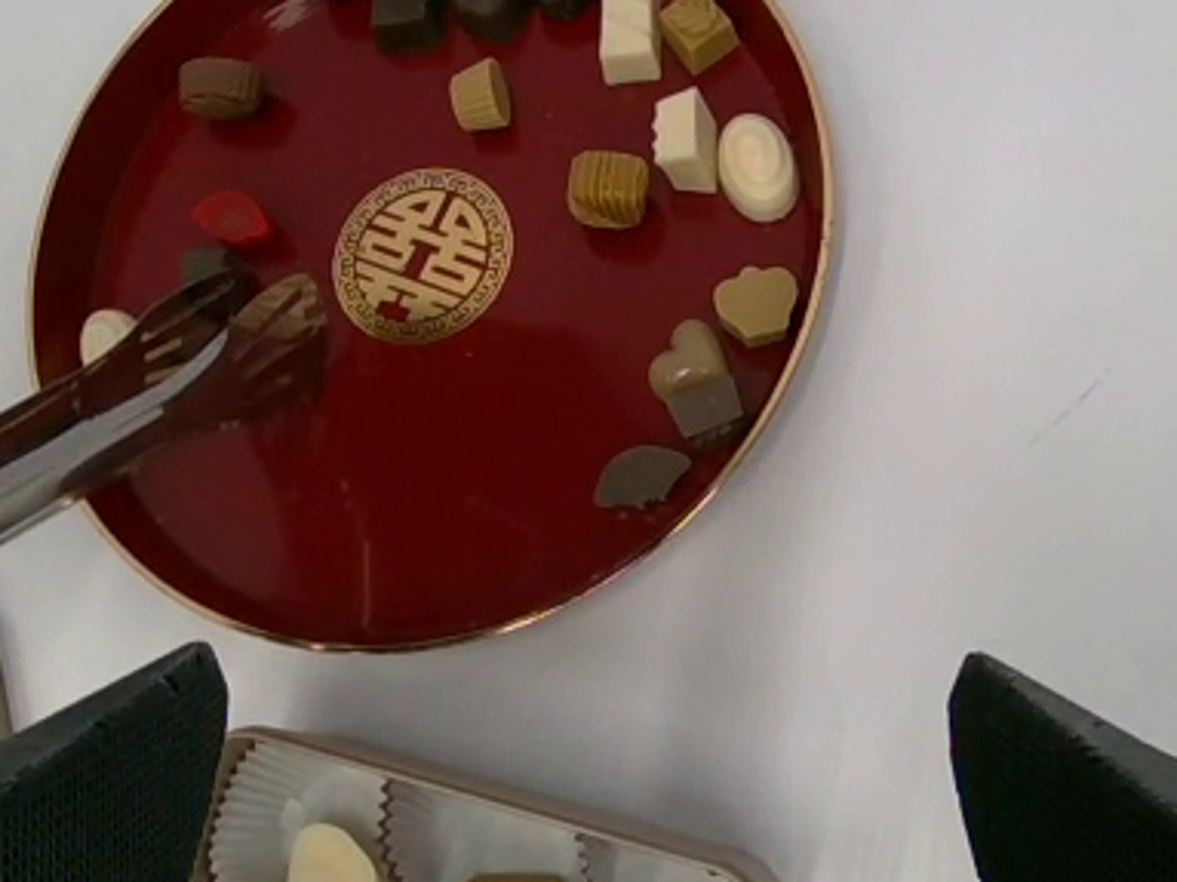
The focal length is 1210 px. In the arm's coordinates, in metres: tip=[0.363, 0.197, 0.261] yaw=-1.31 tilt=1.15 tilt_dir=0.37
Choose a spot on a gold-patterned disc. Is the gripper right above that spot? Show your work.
Gold-patterned disc: at (422, 253)
Going straight down, the gripper lands at: (784, 789)
Error right in the image ≈ -0.126 m
Error up in the image ≈ 0.196 m
Image right, in the arm's axes = (cos(yaw), sin(yaw)) = (cos(-1.31), sin(-1.31)) = (0.258, -0.966)
Image up, in the arm's axes = (-sin(yaw), cos(yaw)) = (0.966, 0.258)
Move = error right · image right + error up · image up = -0.126 · (0.258, -0.966) + 0.196 · (0.966, 0.258) = (0.157, 0.172) m
Target = tip + move = (0.363, 0.197) + (0.157, 0.172) = (0.520, 0.369) m
Length of the move = √(0.157² + 0.172²) = 0.233 m
Lined up (within 0.02 m)? 0.233 ≥ 0.02, so no
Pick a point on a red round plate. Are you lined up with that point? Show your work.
Red round plate: at (447, 520)
Going straight down, the gripper lands at: (784, 789)
Error right in the image ≈ -0.113 m
Error up in the image ≈ 0.092 m
Image right, in the arm's axes = (cos(yaw), sin(yaw)) = (cos(-1.31), sin(-1.31)) = (0.258, -0.966)
Image up, in the arm's axes = (-sin(yaw), cos(yaw)) = (0.966, 0.258)
Move = error right · image right + error up · image up = -0.113 · (0.258, -0.966) + 0.092 · (0.966, 0.258) = (0.060, 0.133) m
Target = tip + move = (0.363, 0.197) + (0.060, 0.133) = (0.423, 0.330) m
Length of the move = √(0.060² + 0.133²) = 0.146 m
Lined up (within 0.02 m)? 0.146 ≥ 0.02, so no
